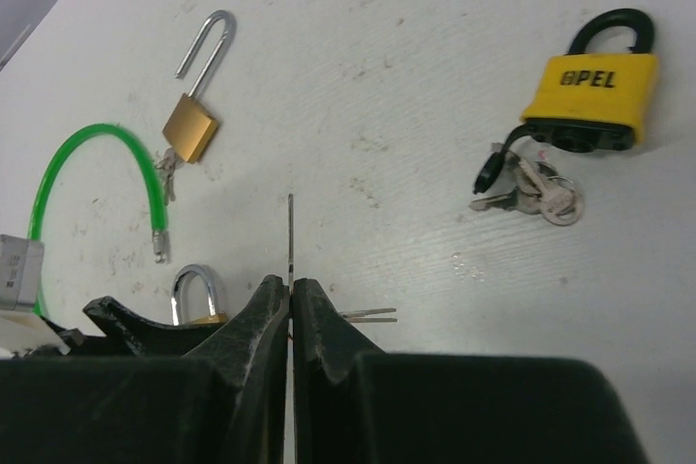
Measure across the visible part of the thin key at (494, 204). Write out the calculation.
Real size ≈ 2.3 cm
Opposite edges: (475, 210), (517, 198)
Size in the image = √((517 − 475)² + (210 − 198)²) = 44 px
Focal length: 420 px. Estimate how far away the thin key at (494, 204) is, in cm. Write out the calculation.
Distance = focal length × real size ÷ size in the image = 420 × 2.3 ÷ 44 = 22.0 cm
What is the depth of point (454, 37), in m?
0.26
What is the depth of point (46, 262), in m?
0.56
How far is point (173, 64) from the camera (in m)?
0.43
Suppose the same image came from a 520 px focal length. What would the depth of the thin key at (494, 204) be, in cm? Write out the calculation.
Distance = focal length × real size ÷ size in the image = 520 × 2.3 ÷ 44 = 27.2 cm
